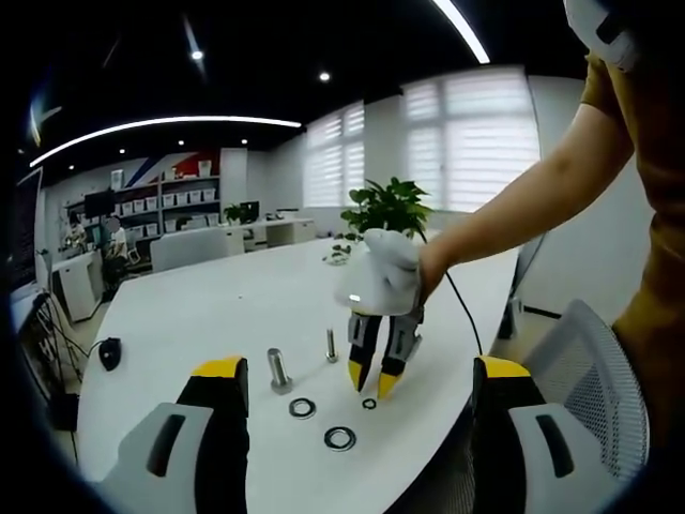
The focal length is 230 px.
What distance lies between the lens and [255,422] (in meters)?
0.210

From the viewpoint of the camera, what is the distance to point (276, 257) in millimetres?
1059

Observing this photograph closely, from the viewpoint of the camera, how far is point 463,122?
1861 millimetres

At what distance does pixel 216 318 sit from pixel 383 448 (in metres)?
0.451

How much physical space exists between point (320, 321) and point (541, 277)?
2.212m

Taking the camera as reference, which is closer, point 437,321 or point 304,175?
point 437,321

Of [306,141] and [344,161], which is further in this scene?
[306,141]

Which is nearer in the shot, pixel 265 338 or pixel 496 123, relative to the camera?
pixel 265 338

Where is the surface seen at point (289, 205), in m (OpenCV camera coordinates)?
(-1.299, -1.184, 4.431)

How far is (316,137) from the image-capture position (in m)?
3.582

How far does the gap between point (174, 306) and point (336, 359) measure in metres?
0.494

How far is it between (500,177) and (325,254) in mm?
1884

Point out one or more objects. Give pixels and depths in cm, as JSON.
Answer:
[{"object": "small bolt", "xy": [331, 344], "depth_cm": 33.2}]

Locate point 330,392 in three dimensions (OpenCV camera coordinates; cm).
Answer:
(-3.1, 17.9, 27.6)

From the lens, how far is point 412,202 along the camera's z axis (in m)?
0.968

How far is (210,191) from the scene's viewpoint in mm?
3657

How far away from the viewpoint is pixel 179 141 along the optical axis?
2983 millimetres

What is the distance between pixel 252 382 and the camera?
0.279 meters
